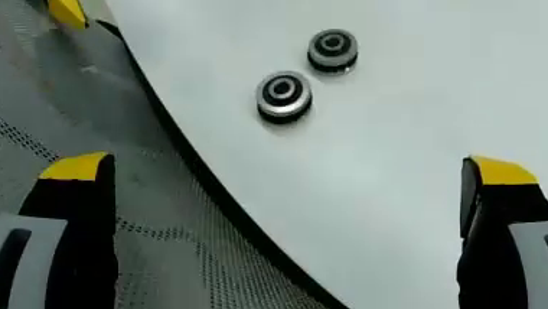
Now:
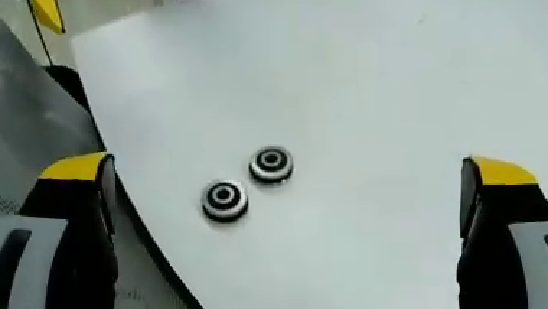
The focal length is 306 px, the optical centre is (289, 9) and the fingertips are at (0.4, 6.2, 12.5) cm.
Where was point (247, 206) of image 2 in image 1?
[310, 99]
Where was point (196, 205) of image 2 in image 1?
[250, 107]
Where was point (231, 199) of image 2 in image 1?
[291, 94]
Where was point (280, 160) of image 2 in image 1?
[343, 44]
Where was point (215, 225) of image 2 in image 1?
[274, 128]
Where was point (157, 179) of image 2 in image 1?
[202, 92]
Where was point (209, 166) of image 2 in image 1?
[260, 64]
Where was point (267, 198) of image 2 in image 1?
[330, 89]
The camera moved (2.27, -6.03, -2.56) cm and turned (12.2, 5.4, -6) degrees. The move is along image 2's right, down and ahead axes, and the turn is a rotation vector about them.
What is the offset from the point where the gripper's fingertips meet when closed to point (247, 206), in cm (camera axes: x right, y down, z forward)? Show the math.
Match in image 1: (310, 99)
Lens distortion: too large to triangulate
Depth by eye ≈ 23.4 cm
Right of the camera ≈ -3.8 cm
Down from the camera ≈ 17.8 cm
From the fingertips = (right, down, depth) - fingertips = (-3.8, 17.8, 23.4) - (0.4, 6.2, 12.5) = (-4.2, 11.6, 10.9) cm
Between the fingers? no
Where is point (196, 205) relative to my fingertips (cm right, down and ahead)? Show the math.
Match in image 1: (250, 107)
Lens distortion: too large to triangulate
Depth by eye ≈ 23.7 cm
Right of the camera ≈ -8.8 cm
Down from the camera ≈ 18.5 cm
From the fingertips = (right, down, depth) - fingertips = (-8.8, 18.5, 23.7) - (0.4, 6.2, 12.5) = (-9.2, 12.3, 11.2) cm
Between the fingers? no
